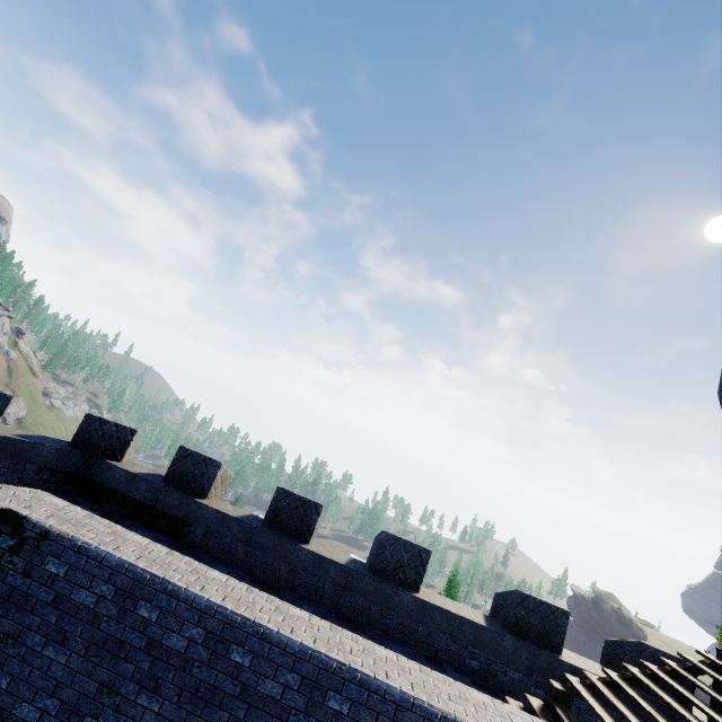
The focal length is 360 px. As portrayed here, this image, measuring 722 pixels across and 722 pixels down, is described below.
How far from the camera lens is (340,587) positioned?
877 centimetres

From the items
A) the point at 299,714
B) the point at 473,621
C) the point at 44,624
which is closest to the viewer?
the point at 299,714

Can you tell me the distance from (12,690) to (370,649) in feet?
16.5

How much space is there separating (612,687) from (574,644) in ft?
330

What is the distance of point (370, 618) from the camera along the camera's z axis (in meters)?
8.60

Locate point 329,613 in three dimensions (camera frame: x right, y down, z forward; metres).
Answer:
(-0.73, 5.97, 8.55)

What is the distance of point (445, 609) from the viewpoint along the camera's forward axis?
8602 mm

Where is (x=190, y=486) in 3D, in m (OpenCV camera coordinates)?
(-4.61, 3.39, 9.73)

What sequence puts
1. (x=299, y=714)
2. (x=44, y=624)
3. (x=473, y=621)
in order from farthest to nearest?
(x=473, y=621) → (x=44, y=624) → (x=299, y=714)

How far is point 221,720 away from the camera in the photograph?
487cm

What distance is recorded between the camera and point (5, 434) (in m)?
8.62

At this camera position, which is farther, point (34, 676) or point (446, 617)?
point (446, 617)

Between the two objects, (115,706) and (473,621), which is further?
(473,621)

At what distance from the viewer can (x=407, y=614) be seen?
8.60 metres

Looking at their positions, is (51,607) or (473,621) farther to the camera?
(473,621)

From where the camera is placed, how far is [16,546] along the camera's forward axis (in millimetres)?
5465

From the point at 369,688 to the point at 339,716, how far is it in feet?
1.72

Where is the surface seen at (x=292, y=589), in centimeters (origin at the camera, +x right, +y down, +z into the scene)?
(-166, 557, 880)

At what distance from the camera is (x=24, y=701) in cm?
498

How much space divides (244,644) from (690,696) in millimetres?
7531

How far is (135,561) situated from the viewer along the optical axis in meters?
5.49

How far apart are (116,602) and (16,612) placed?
4.83ft

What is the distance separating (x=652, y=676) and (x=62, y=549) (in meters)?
10.6
